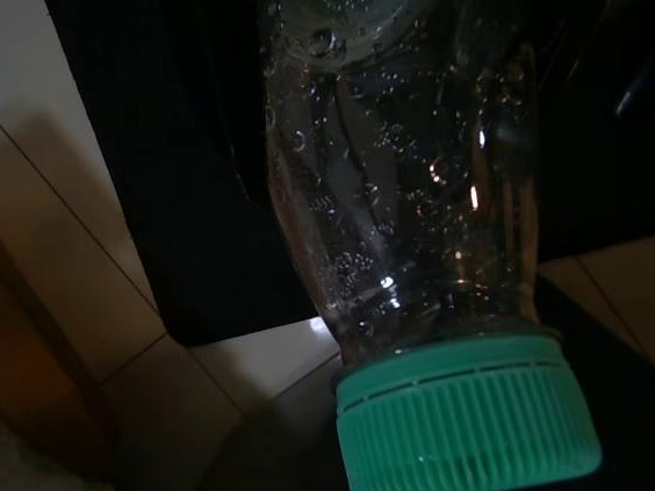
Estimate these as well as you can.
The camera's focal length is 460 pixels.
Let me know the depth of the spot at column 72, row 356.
81.4 centimeters.
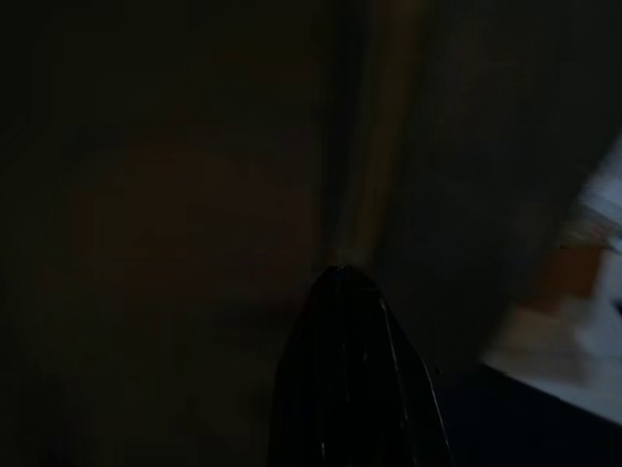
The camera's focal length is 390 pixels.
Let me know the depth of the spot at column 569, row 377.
92.7 centimeters.
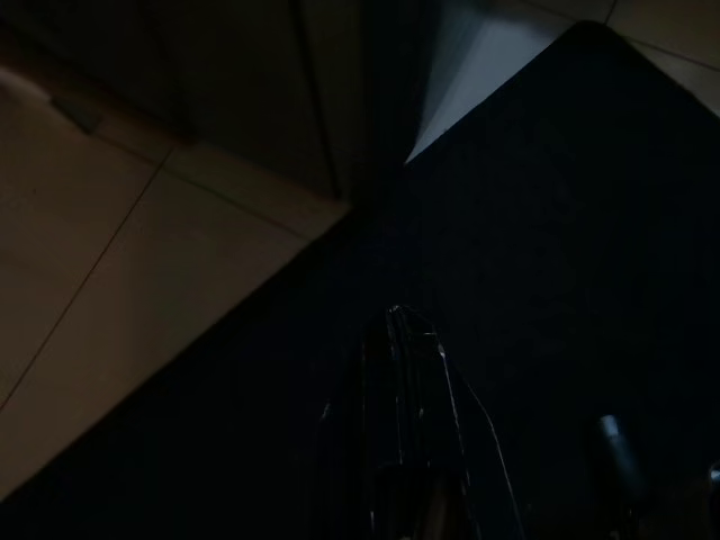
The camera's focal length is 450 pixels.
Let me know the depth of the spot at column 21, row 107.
87.3 centimeters.
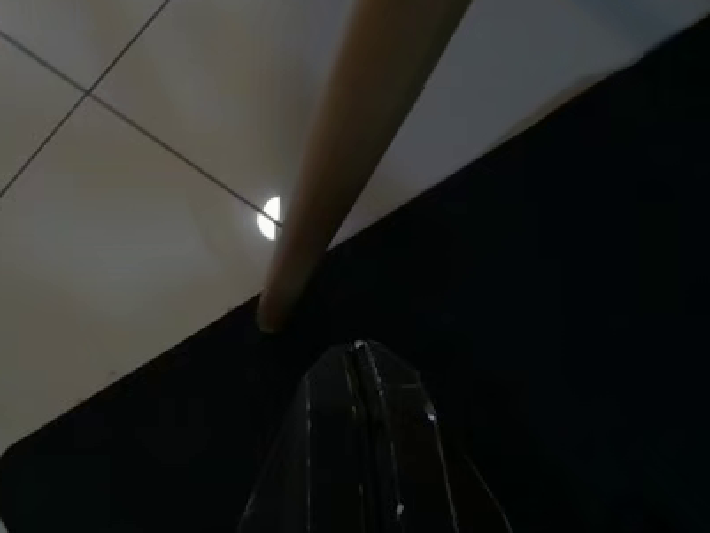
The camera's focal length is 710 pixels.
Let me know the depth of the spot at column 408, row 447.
8.0 centimeters.
